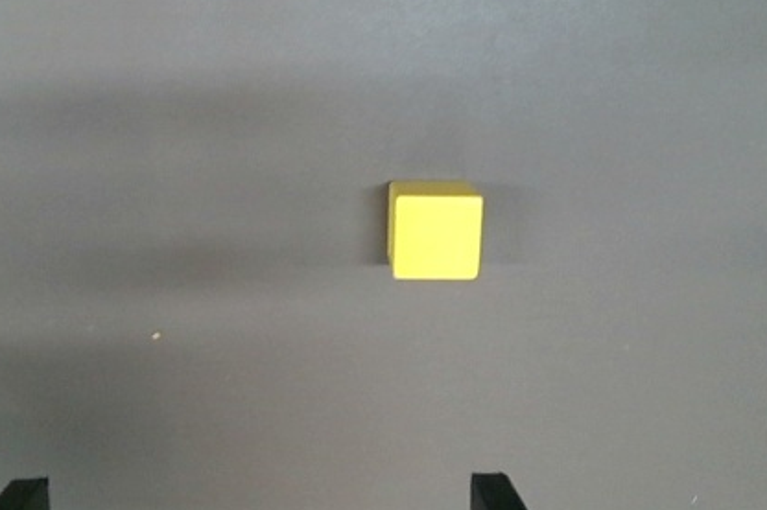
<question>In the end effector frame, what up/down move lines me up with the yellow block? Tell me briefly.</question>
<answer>39 millimeters up.</answer>
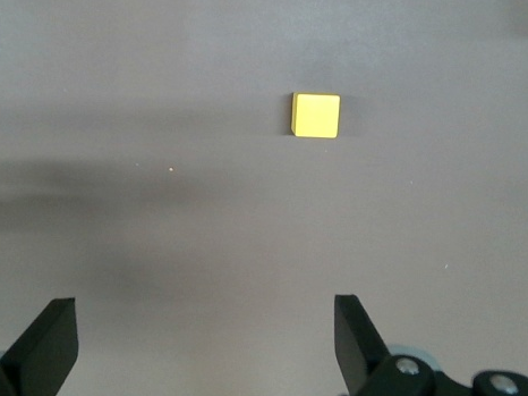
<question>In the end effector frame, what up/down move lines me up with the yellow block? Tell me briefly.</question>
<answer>57 millimeters up.</answer>
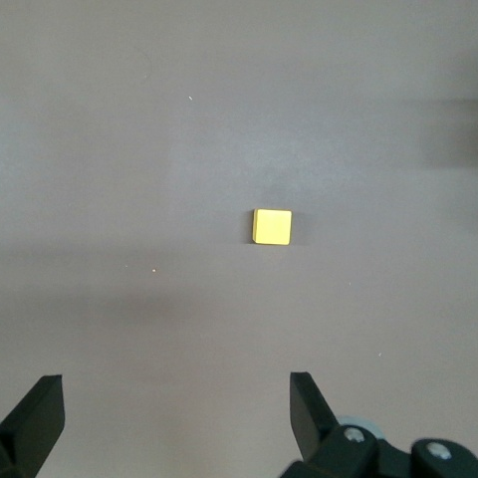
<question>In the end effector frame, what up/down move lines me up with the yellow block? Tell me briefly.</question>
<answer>38 millimeters up.</answer>
